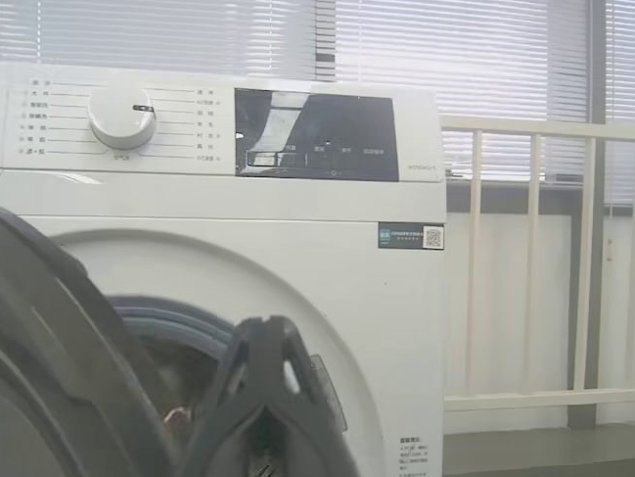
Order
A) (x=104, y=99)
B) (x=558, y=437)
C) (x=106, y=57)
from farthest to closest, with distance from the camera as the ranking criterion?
(x=558, y=437) → (x=106, y=57) → (x=104, y=99)

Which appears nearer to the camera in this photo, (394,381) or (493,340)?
(394,381)

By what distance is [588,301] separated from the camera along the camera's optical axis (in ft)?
5.131

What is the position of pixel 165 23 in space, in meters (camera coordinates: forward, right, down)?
(1.368, -0.426, -0.603)

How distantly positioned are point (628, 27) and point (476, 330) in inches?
44.03

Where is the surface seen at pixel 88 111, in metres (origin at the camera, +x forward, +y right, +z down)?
(0.383, -0.184, -0.103)

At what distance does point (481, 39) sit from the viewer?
5.181 feet

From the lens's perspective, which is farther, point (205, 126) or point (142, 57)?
point (142, 57)

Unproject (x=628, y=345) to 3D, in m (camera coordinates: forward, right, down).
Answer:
(1.597, 1.016, 0.351)

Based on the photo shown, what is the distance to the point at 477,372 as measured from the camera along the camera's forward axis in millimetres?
1493

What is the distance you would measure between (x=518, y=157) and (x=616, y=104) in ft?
1.416

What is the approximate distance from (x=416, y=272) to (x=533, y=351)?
1286 millimetres

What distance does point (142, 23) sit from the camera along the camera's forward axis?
53.26 inches

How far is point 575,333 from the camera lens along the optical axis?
1.569 meters

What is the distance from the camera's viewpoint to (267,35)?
4.708 feet

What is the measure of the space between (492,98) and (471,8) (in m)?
0.285

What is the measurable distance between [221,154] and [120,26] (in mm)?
1154

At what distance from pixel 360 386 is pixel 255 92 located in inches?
11.14

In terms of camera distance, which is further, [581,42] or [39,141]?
[581,42]

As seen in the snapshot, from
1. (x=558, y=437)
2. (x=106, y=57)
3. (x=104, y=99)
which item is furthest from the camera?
(x=558, y=437)

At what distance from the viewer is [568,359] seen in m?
1.572

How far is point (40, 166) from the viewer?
38.2cm

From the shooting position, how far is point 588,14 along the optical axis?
1649 millimetres
